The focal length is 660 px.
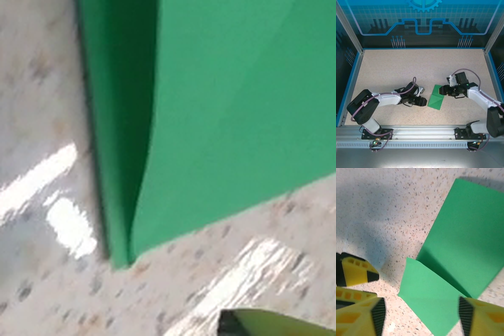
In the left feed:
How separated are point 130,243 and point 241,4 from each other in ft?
0.166

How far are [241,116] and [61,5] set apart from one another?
0.053 metres

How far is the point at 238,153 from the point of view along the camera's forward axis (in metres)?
0.153

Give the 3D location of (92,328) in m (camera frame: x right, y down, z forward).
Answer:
(-0.015, 0.031, 0.132)

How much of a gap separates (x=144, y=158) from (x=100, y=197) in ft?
0.038

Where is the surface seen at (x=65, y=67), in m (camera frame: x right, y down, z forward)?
(-0.019, -0.018, 0.118)

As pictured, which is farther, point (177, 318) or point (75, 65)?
point (177, 318)

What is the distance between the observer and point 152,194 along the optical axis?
13.1 centimetres

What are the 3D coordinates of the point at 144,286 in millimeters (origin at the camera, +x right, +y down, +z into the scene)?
(-5, 24, 140)

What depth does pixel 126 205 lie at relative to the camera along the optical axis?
0.130 metres

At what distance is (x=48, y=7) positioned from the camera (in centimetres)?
11.4

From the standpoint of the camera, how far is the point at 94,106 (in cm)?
12.3

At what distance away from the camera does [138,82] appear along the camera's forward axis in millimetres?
128

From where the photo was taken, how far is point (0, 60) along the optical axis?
0.109 m

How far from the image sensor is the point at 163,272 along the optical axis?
0.143m

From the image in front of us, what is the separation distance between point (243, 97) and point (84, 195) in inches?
1.82

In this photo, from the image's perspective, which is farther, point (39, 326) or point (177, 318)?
point (177, 318)

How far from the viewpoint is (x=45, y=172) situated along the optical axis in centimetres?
11.9
